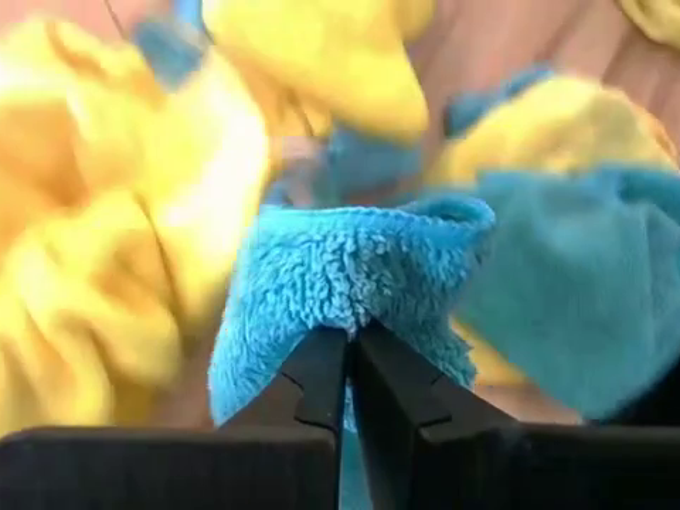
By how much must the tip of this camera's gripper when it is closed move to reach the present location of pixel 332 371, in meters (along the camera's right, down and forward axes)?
(-0.004, -0.001, -0.036)

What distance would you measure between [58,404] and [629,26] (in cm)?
48.9

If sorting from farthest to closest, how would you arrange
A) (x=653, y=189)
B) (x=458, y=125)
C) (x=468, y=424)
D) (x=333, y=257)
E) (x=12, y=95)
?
(x=458, y=125), (x=653, y=189), (x=12, y=95), (x=333, y=257), (x=468, y=424)

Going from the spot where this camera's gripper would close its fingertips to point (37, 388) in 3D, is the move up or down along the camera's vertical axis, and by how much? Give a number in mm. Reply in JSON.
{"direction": "down", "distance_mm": 37}

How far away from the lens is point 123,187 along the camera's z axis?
20.9 cm

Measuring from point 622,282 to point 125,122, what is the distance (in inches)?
10.89

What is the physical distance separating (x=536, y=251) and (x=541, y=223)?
16 mm

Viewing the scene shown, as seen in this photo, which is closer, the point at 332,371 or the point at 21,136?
the point at 332,371

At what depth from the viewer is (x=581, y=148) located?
283 millimetres

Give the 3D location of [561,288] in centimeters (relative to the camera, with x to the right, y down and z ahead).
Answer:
(12.1, 1.8, 26.0)

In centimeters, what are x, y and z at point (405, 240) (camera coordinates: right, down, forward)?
(1.4, -0.3, 10.3)

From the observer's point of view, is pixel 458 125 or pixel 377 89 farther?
pixel 458 125

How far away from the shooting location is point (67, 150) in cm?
20.4

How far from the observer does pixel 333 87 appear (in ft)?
0.84

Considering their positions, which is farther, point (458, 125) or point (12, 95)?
point (458, 125)

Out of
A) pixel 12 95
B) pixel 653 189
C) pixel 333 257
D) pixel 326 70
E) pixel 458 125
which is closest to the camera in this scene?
pixel 333 257

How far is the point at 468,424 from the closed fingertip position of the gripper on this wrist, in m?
0.05

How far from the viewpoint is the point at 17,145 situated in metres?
0.20

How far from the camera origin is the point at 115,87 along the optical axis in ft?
0.68

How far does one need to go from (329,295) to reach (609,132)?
260mm

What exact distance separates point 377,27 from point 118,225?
7.06 inches

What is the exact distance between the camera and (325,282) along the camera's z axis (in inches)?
3.82

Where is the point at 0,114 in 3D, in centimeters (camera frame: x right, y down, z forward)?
(-14.9, -6.2, 19.1)

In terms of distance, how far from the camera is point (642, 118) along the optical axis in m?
0.30

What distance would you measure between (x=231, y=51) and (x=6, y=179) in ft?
0.47

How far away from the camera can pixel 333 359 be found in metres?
0.08

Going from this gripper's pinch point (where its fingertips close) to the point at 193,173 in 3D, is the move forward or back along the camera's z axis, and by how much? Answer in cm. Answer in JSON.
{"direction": "forward", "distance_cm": 10.0}
